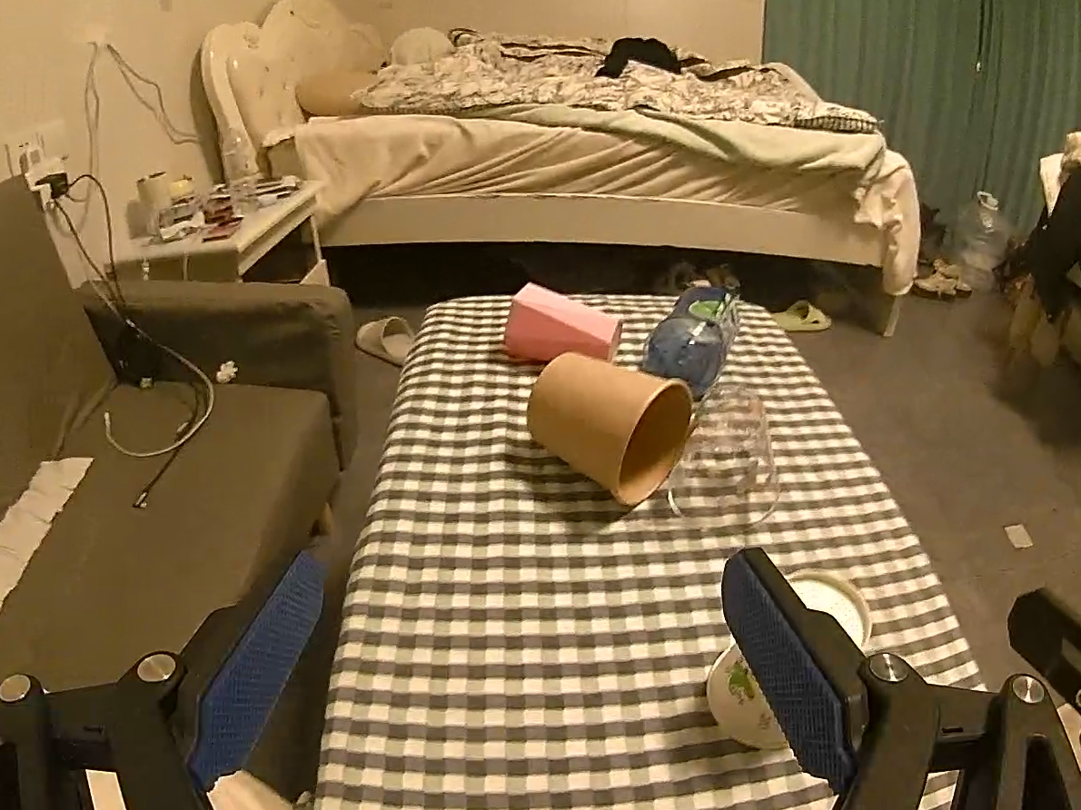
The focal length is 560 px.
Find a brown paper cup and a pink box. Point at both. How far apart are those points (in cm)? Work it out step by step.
Brown paper cup: pixel (619, 424), depth ≈ 34.3 cm
Pink box: pixel (549, 322), depth ≈ 49.5 cm
Difference in the image plane ≈ 9.2 cm
Depth difference = 49.5 - 34.3 = 15.2 cm
Straight-line distance = √(difference in the image plane² + depth difference²) = √(9.2² + 15.2²) = 17.8 cm
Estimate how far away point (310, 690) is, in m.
0.740
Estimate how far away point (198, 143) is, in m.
1.283
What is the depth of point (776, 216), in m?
1.415
